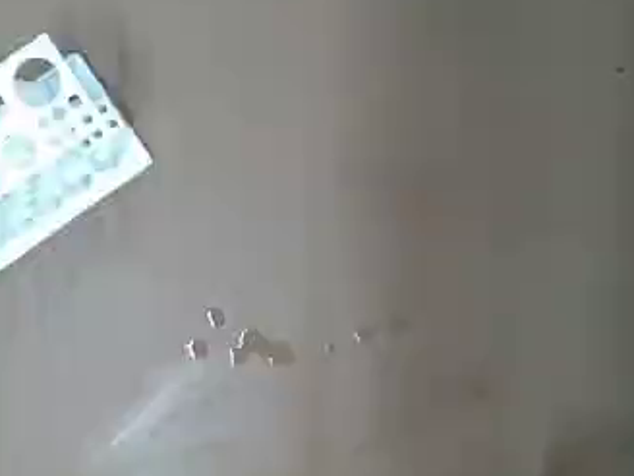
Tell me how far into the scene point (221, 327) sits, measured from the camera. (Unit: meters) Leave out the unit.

0.60

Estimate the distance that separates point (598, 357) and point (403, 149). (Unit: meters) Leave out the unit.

0.23

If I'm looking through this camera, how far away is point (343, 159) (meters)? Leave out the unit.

0.59

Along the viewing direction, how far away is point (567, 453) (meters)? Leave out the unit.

0.63

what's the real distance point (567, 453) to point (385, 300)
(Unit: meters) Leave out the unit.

0.20

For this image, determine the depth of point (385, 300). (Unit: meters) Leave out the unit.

0.61

